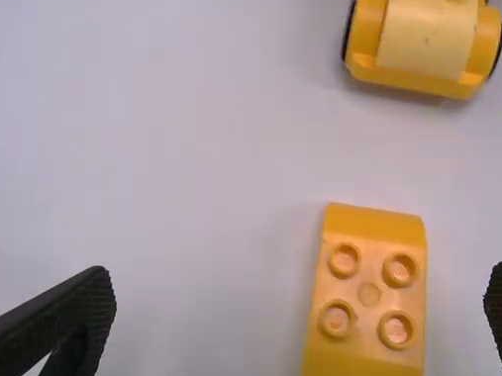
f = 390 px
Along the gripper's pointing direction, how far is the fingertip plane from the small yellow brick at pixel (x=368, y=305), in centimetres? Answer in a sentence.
Along where the gripper points, the separation between its tips and the small yellow brick at pixel (x=368, y=305) is 0.6 centimetres.
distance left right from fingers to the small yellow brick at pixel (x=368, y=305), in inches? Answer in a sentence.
Seen from the wrist camera, the small yellow brick at pixel (x=368, y=305) is offset from the fingertips by 0.7 inches right.
